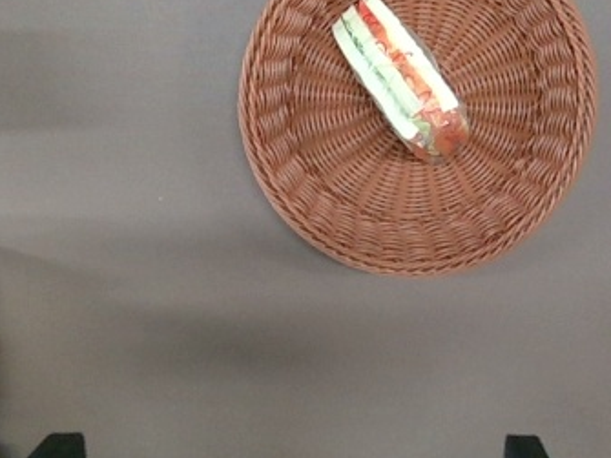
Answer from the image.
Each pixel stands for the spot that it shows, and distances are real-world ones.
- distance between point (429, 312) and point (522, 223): 0.131 m
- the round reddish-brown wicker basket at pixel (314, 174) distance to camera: 0.630 m
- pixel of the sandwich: (398, 73)
